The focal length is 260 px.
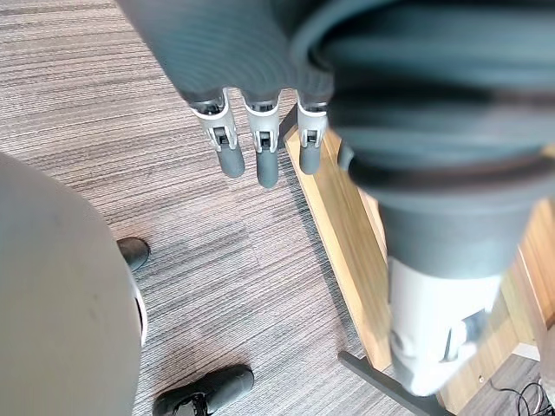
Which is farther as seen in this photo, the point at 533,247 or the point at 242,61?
the point at 533,247

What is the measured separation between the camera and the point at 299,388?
59.6 cm

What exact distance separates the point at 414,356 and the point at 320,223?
489 mm

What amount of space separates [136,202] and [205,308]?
0.25 meters

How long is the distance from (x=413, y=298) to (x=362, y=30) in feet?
0.19

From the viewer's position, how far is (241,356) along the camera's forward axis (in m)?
0.56

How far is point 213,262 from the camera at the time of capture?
0.55 m

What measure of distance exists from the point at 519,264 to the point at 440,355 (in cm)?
25.4

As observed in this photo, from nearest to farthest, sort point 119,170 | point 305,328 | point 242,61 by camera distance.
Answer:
point 242,61 → point 119,170 → point 305,328

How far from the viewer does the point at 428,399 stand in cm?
42.7

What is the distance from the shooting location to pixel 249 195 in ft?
1.96

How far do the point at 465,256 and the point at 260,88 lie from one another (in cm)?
7.2

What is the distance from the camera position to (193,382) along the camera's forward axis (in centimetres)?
51.5

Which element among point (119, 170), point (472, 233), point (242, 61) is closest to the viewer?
point (472, 233)

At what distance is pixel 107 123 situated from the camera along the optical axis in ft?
1.64

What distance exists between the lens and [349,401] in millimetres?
640

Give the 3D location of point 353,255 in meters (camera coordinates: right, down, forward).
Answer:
(0.142, 0.083, 0.548)

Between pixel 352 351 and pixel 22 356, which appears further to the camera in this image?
pixel 352 351

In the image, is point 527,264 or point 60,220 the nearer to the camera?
point 60,220

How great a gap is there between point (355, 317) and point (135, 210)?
0.50 m

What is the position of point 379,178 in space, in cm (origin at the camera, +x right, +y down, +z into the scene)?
(2.1, -0.8, 5.8)

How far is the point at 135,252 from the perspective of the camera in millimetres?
471

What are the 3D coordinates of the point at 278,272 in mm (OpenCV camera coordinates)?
(-16, 132, 606)
